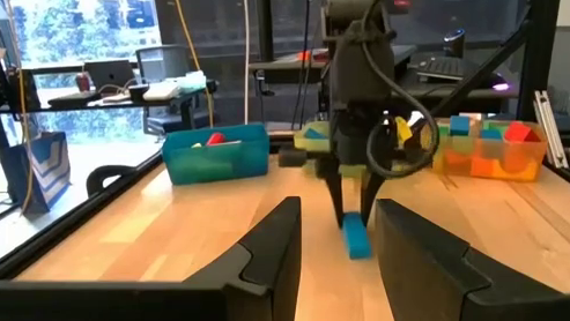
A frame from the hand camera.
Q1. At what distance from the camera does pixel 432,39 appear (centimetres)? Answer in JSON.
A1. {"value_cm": 296.8}

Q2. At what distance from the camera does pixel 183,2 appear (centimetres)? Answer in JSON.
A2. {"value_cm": 313.6}

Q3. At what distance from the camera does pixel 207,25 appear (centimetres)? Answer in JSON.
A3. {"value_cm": 316.6}

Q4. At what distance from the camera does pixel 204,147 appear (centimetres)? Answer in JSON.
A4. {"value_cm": 63.3}

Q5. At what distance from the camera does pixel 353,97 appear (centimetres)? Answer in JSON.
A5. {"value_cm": 36.0}

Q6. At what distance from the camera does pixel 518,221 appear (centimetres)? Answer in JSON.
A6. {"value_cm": 46.4}

